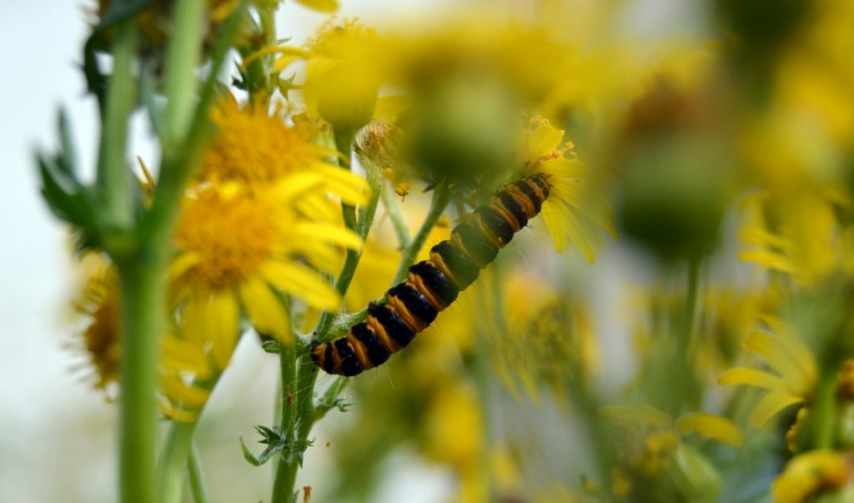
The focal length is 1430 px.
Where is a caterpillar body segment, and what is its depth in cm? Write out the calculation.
Pixel: (434, 281)
Endpoints: (329, 373), (546, 178)
Size in the image = √((546 − 329)² + (373 − 178)²) = 292 px
Real size ≈ 2.4 cm
Depth = focal length × real size / size in the image = 1430 × 2.4 / 292 = 11.8 cm
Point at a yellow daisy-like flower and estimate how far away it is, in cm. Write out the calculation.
Pixel: (248, 262)
Endpoints: (182, 312), (335, 224)
Size in the image = √((335 − 182)² + (312 − 224)²) = 177 px
Real size ≈ 1.5 cm
Depth = focal length × real size / size in the image = 1430 × 1.5 / 177 = 12.1 cm
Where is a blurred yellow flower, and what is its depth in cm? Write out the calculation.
Pixel: (566, 189)
Endpoints: (532, 119), (594, 259)
Size in the image = √((594 − 532)² + (259 − 119)²) = 153 px
Real size ≈ 1.3 cm
Depth = focal length × real size / size in the image = 1430 × 1.3 / 153 = 12.2 cm
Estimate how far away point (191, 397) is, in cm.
12.0
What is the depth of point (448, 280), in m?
0.116
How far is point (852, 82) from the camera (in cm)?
11.5
